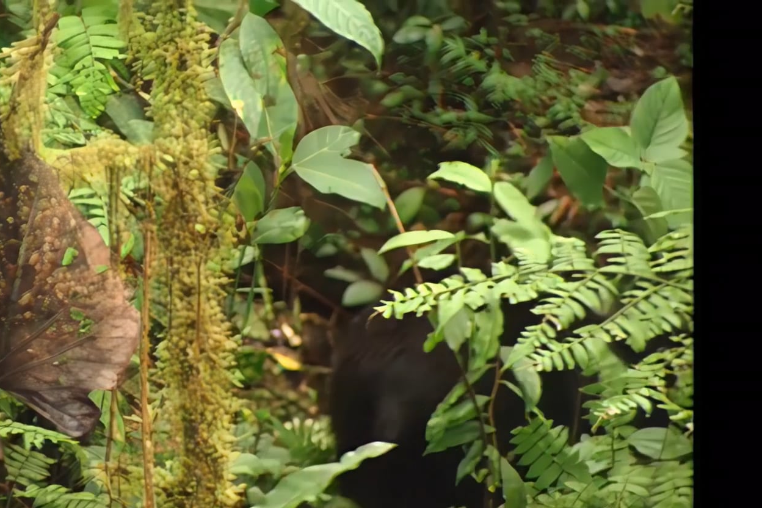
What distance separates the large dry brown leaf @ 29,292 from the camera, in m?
1.46 m.
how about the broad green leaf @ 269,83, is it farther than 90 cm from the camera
Yes.
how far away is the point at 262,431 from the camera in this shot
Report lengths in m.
1.48 m.
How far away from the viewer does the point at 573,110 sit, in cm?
149 cm.
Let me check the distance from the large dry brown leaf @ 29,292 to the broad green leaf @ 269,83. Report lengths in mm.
388 mm.
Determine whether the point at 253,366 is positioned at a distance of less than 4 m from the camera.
Yes.
